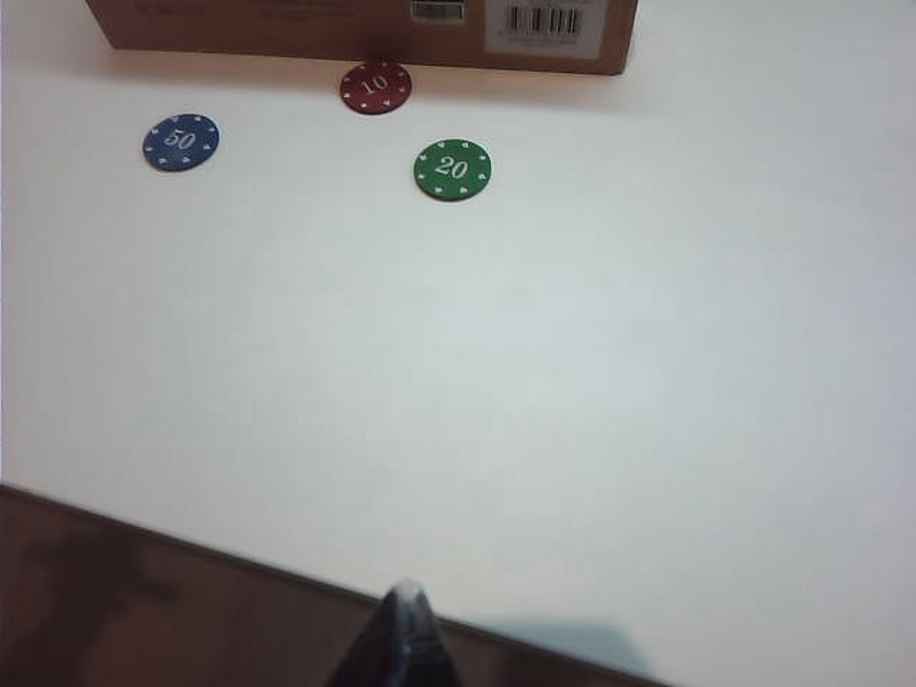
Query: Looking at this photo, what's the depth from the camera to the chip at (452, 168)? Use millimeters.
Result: 324 mm
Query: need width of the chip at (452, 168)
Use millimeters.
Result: 38 mm
